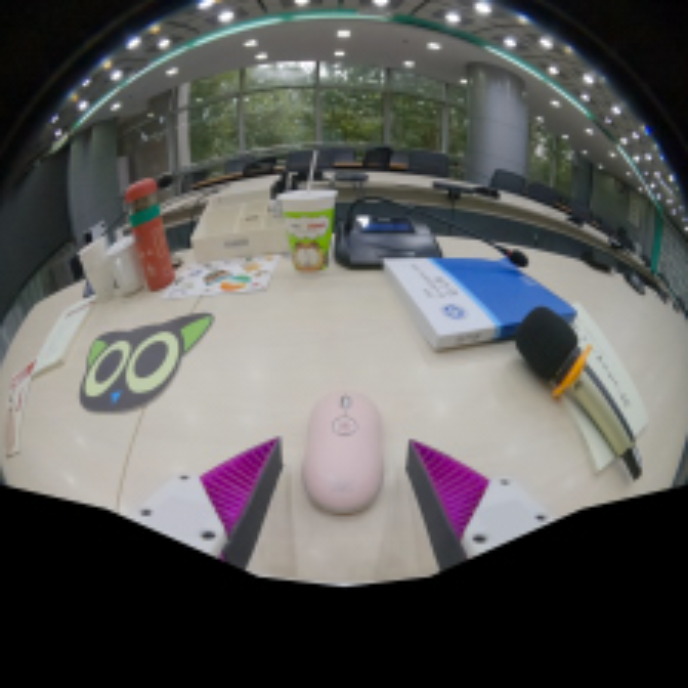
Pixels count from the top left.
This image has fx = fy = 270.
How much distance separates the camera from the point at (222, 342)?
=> Approximately 30.7 centimetres.
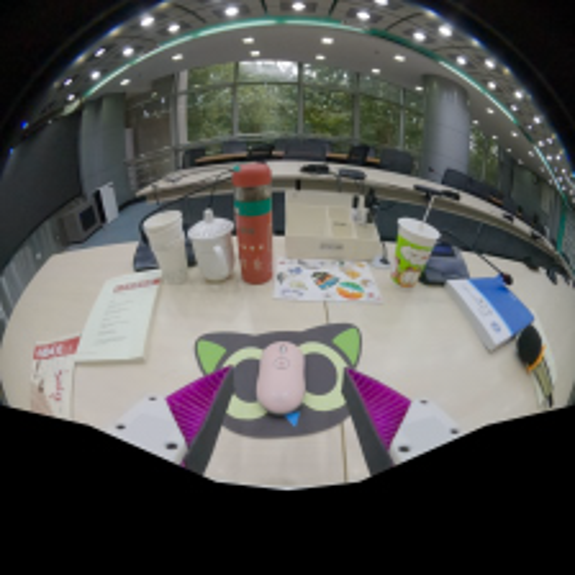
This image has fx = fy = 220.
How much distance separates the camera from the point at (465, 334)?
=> Approximately 32.4 centimetres.
